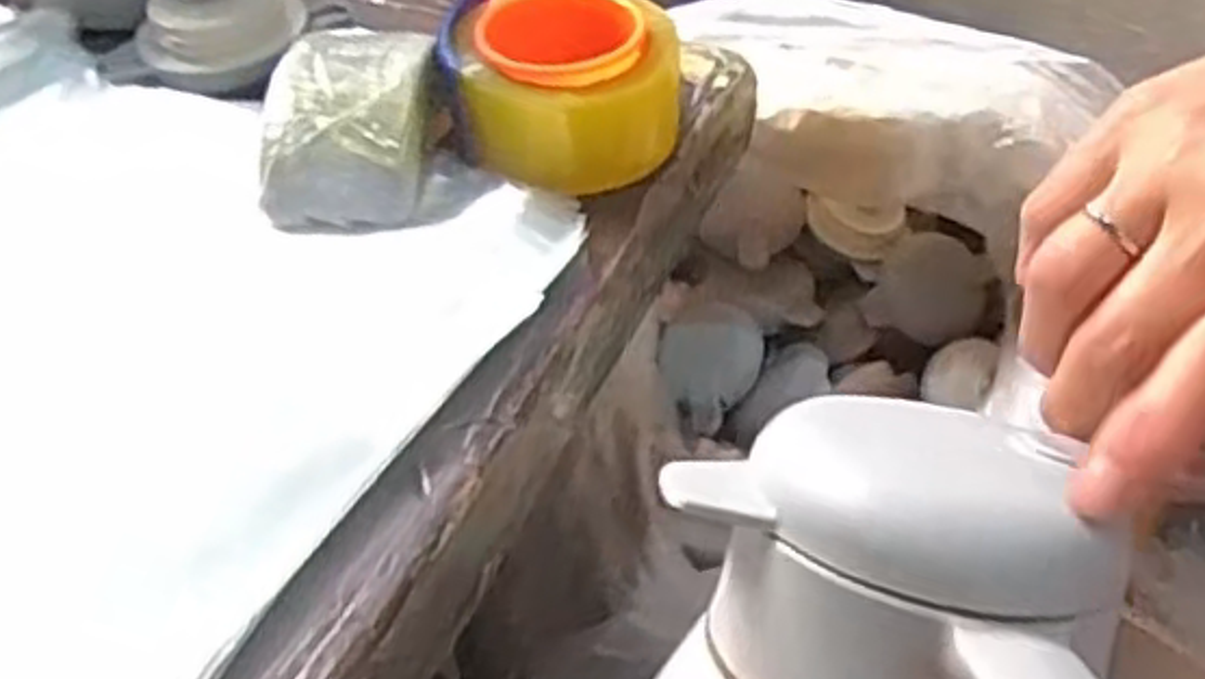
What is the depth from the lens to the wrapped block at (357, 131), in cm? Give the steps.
Edges: (345, 29), (345, 232)
Actual size parallel to the image plane ~ 9.2 cm
Size in pixels = 232 - 29 = 203 px
Focal length ~ 1230 px
Depth = focal length * actual size / size in pixels = 1230 * 9.2 / 203 = 55.7 cm
